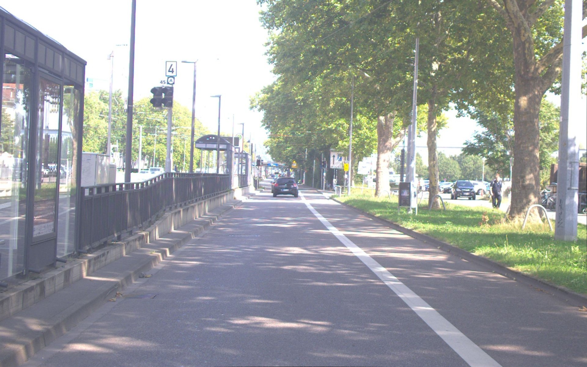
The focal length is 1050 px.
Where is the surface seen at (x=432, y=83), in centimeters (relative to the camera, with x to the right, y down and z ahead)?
(607, -411, 4519)

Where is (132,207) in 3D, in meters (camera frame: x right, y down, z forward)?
(-2.71, 0.46, 17.77)

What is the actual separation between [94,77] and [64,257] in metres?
2.59

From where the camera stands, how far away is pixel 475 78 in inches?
1630

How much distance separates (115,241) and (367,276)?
3.98 m

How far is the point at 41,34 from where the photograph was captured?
10914 millimetres

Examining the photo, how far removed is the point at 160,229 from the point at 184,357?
12422mm

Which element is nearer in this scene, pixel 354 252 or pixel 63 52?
pixel 63 52

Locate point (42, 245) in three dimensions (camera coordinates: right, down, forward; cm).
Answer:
(-267, 69, 1118)

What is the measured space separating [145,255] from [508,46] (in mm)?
20583

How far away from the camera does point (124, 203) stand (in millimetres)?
16918

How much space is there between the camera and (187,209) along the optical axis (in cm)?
2646

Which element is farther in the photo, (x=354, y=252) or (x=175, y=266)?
(x=354, y=252)

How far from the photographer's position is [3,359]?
750 centimetres

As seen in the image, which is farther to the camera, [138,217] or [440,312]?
[138,217]

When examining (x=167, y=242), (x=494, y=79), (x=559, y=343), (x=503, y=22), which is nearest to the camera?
(x=559, y=343)

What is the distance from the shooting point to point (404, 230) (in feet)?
92.0

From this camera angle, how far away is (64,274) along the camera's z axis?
1177 cm

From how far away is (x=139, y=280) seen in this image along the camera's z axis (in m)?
14.2

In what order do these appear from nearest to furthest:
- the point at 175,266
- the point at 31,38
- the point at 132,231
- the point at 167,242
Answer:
the point at 31,38
the point at 175,266
the point at 132,231
the point at 167,242

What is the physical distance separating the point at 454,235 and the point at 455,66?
24691 millimetres

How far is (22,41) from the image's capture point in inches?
397

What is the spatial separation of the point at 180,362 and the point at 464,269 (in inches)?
355
